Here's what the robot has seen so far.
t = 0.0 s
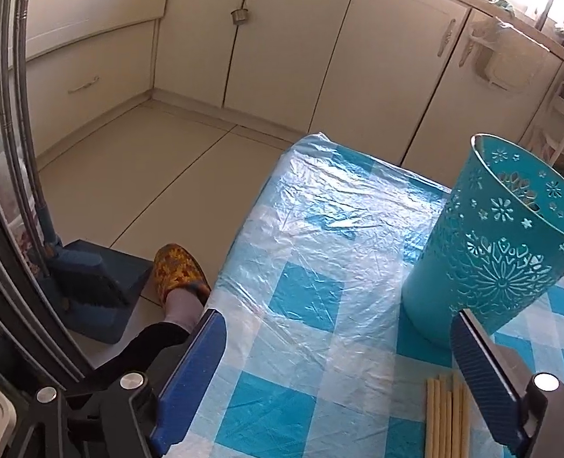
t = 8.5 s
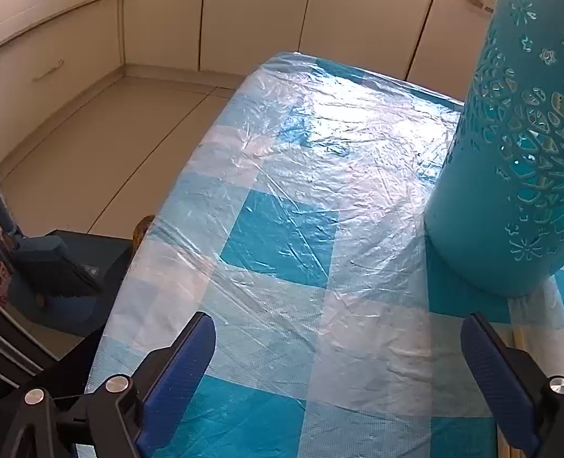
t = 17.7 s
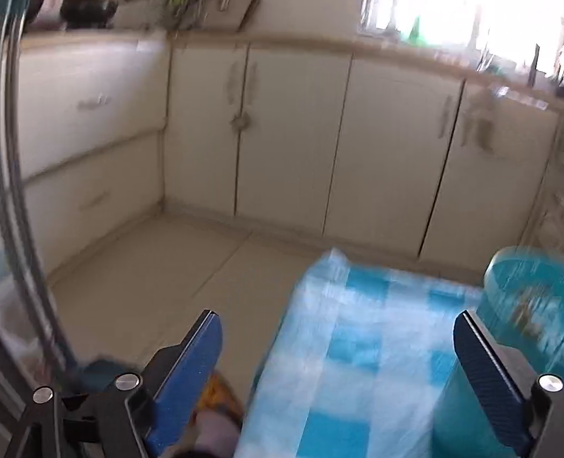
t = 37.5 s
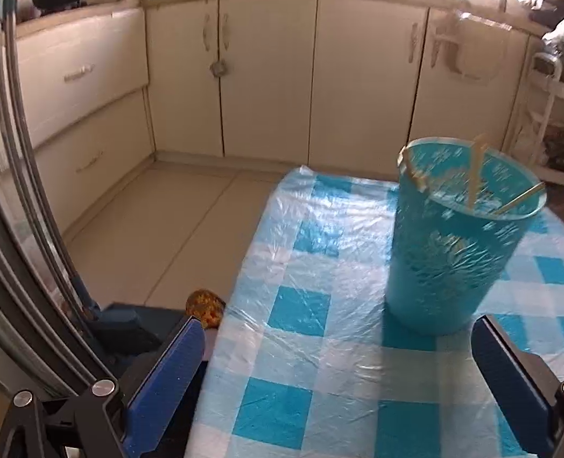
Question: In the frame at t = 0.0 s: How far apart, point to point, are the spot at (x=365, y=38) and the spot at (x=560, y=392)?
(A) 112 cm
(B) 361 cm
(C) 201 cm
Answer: A

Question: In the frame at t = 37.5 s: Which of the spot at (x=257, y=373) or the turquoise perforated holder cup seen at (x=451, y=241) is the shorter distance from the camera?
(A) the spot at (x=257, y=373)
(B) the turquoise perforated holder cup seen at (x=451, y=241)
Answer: B

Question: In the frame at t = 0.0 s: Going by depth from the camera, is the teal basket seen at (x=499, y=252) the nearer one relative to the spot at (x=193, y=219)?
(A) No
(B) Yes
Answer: B

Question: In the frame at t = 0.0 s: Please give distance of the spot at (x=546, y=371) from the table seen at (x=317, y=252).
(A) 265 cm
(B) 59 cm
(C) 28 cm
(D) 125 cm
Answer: C

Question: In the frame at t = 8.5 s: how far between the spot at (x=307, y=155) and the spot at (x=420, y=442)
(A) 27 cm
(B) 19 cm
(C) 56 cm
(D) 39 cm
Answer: B

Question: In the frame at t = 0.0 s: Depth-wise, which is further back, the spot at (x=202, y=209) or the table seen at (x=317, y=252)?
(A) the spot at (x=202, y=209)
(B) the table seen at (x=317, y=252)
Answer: A

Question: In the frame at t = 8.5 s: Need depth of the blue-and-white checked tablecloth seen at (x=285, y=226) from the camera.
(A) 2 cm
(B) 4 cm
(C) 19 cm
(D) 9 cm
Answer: C

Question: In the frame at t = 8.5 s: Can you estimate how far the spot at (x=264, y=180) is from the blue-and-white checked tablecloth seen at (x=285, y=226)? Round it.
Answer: 4 cm

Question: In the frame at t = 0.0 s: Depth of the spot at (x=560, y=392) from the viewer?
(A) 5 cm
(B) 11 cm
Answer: A

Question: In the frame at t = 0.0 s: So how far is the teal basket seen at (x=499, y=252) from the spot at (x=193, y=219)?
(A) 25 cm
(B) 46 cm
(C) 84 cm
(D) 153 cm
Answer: C

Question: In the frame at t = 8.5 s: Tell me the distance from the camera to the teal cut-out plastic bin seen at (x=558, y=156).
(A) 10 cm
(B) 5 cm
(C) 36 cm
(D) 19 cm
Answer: A

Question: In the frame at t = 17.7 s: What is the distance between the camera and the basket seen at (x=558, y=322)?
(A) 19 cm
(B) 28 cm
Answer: A

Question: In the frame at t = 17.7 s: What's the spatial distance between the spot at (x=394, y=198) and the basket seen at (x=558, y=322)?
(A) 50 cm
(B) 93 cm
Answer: B

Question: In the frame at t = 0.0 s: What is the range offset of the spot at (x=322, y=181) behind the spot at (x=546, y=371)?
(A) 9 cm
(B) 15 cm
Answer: B

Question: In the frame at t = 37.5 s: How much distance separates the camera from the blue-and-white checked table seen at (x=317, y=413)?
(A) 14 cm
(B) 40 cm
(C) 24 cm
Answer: C

